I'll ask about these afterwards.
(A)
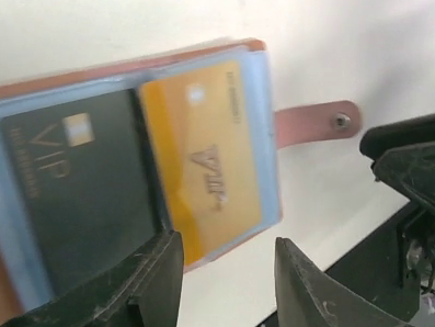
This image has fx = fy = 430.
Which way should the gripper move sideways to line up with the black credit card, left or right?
left

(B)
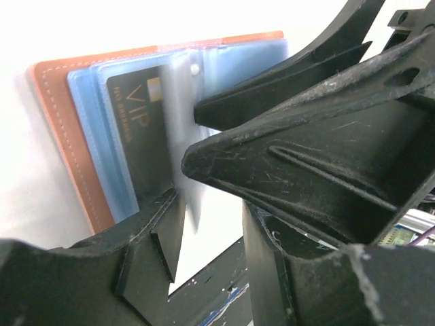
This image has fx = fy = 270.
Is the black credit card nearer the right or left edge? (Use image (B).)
left

